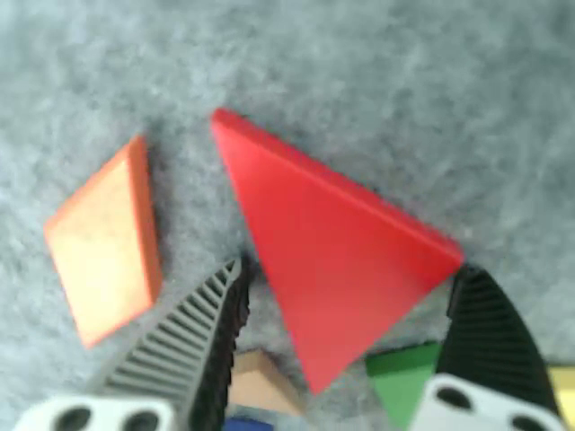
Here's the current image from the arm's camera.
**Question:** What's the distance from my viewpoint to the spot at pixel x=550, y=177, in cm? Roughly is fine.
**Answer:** Roughly 9 cm.

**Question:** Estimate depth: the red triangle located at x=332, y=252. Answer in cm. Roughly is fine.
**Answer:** Roughly 10 cm.

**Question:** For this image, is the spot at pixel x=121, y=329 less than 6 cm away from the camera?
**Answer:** No.

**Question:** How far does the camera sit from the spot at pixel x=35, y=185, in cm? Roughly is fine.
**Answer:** Roughly 10 cm.

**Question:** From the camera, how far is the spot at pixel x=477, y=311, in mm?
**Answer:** Roughly 94 mm.

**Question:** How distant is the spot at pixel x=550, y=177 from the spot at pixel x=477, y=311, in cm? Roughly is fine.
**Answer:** Roughly 3 cm.

